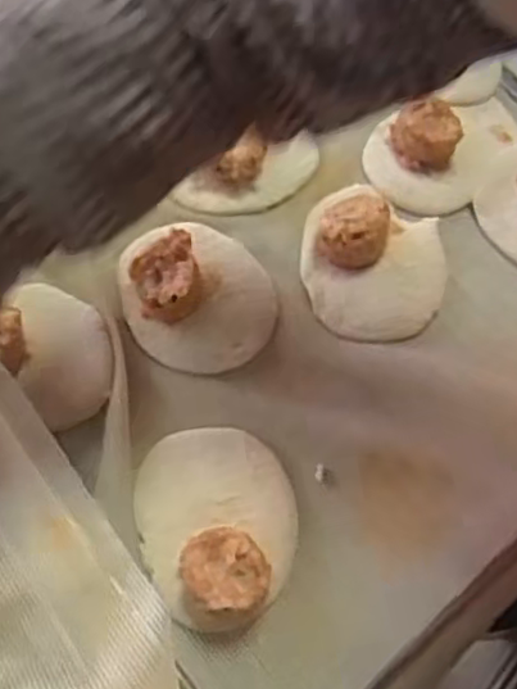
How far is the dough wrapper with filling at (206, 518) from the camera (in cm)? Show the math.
Opposite edges: (215, 427), (215, 634)
Actual size ≈ 10.2 cm
Apparent size = 634 - 427 = 207 px
Focal length ≈ 820 px
Depth = focal length · actual size / apparent size = 820 · 10.2 / 207 = 40.4 cm
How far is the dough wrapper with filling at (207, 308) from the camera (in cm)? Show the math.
Opposite edges: (119, 298), (279, 299)
Actual size ≈ 8.8 cm
Apparent size = √((279 - 119)² + (299 - 298)²) = 160 px
Depth = focal length · actual size / apparent size = 820 · 8.8 / 160 = 45.1 cm
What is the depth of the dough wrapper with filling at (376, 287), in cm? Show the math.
Opposite edges: (369, 185), (369, 342)
Actual size ≈ 9.0 cm
Apparent size = 342 - 185 = 157 px
Depth = focal length · actual size / apparent size = 820 · 9.0 / 157 = 47.0 cm
